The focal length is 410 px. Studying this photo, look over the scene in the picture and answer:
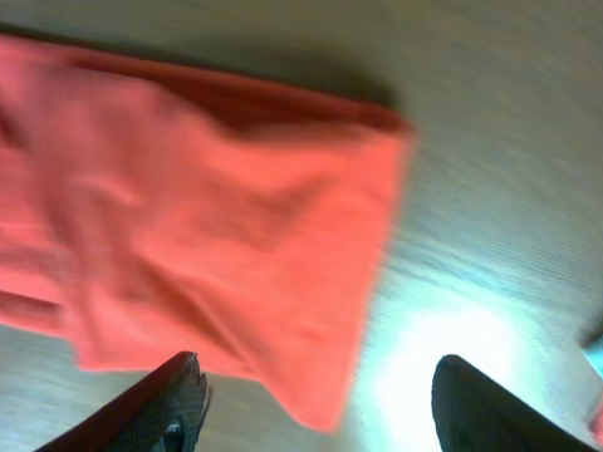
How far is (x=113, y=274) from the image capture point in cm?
24.2

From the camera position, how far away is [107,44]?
0.722ft

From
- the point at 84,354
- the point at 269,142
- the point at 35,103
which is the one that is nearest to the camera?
the point at 269,142

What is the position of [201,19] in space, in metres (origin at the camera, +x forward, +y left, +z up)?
(0.211, 0.051, 0.107)

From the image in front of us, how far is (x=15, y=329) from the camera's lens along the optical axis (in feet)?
0.964

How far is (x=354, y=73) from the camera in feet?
0.697

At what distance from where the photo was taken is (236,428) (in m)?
0.308

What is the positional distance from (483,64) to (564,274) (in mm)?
135

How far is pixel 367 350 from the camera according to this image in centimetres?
27.3

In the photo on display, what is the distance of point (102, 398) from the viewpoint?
0.310 meters

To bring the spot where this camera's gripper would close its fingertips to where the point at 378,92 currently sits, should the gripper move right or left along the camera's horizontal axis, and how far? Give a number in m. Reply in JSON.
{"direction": "right", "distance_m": 0.038}

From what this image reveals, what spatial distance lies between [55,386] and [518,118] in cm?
36.1

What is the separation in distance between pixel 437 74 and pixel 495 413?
18.6 centimetres

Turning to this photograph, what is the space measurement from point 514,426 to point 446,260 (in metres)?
0.193

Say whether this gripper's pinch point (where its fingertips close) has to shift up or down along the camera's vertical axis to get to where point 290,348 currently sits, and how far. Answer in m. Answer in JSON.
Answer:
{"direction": "down", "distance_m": 0.043}

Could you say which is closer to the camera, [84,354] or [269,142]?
[269,142]

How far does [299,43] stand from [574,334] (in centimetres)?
24.5

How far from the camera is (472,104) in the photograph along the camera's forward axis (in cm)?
21.2

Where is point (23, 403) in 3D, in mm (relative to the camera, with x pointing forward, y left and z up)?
(319, 214, -137)

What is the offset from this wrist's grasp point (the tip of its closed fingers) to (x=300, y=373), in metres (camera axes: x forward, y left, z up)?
(0.170, 0.003, -0.061)

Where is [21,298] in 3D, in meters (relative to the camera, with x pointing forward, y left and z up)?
(0.275, 0.184, -0.048)

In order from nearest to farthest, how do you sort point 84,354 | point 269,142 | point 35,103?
point 269,142, point 35,103, point 84,354

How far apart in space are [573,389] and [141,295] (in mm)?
290

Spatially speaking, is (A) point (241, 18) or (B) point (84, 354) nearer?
(A) point (241, 18)

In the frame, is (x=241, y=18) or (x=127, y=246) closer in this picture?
(x=241, y=18)

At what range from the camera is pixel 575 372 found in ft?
0.865

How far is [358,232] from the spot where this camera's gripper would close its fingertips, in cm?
13.9
